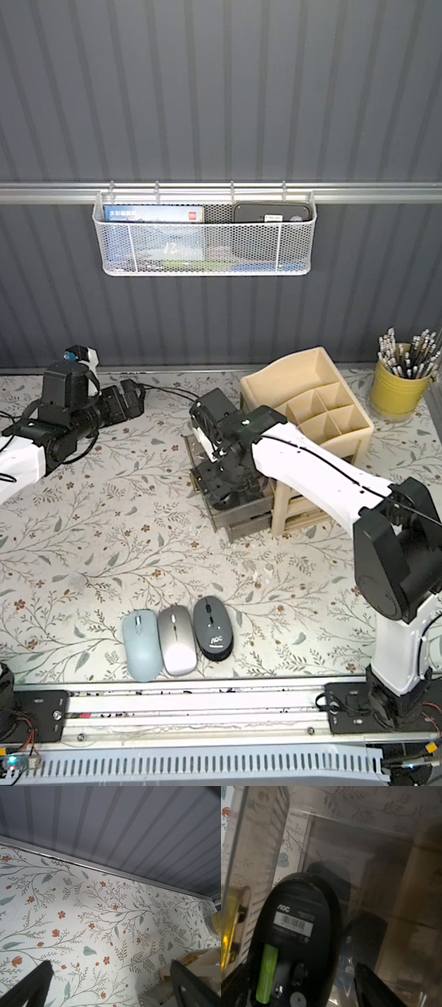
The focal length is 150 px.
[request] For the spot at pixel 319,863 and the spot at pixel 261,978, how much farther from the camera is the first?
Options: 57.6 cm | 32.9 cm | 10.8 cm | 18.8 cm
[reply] 10.8 cm
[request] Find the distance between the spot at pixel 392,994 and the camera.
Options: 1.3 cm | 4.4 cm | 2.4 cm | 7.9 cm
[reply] 7.9 cm
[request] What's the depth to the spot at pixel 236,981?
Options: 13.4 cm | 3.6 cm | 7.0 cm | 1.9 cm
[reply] 7.0 cm
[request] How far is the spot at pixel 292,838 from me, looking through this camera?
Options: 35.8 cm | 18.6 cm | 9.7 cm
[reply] 18.6 cm
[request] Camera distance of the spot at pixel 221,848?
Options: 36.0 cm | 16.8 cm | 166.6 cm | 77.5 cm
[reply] 16.8 cm
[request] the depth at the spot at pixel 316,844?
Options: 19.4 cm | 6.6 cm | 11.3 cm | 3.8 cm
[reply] 19.4 cm
